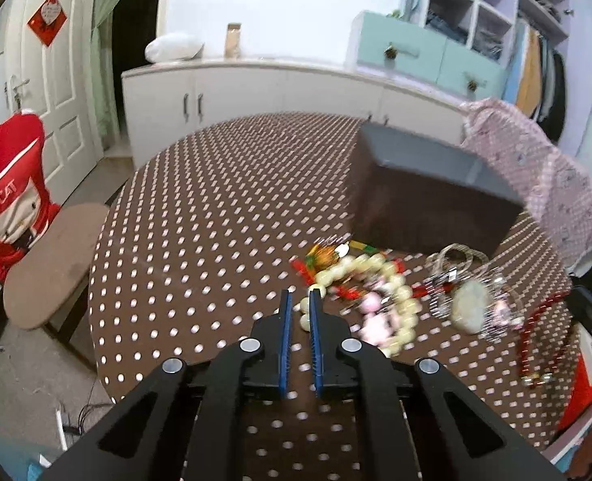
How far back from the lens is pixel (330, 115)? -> ~44.2 cm
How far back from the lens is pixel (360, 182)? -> ~17.9 cm
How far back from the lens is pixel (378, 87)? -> ~79.0 cm
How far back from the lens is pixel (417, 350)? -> ~12.3 cm
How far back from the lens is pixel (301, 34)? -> ~99.8 cm
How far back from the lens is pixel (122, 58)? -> ~133.1 cm
